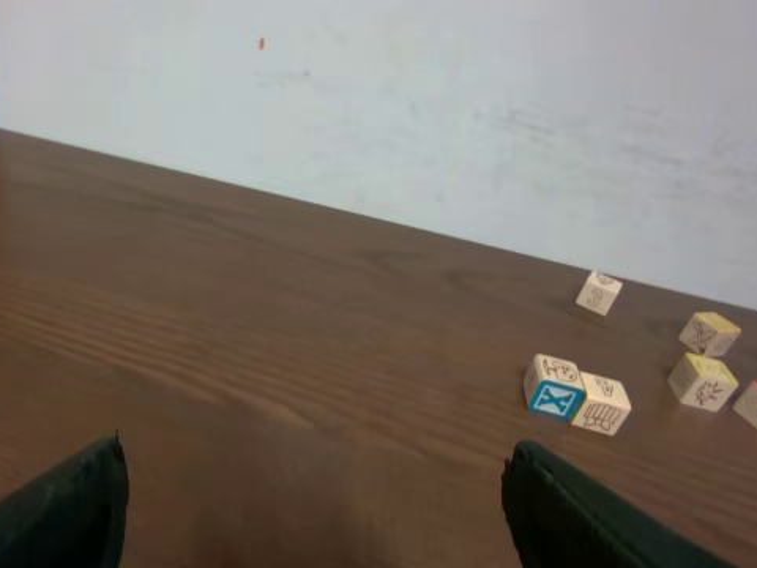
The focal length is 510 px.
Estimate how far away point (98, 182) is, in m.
0.582
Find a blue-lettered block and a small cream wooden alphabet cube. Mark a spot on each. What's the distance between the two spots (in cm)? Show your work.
Blue-lettered block: pixel (554, 385), depth: about 35.6 cm
Small cream wooden alphabet cube: pixel (704, 384), depth: about 39.6 cm
Difference in the image plane: about 13.7 cm
Depth difference = 39.6 - 35.6 = 4.0 cm
Straight-line distance = sqrt(difference in the image plane^2 + depth difference^2) = sqrt(13.7^2 + 4.0^2) = 14.3 cm
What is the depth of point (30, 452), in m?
0.275
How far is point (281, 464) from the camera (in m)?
0.296
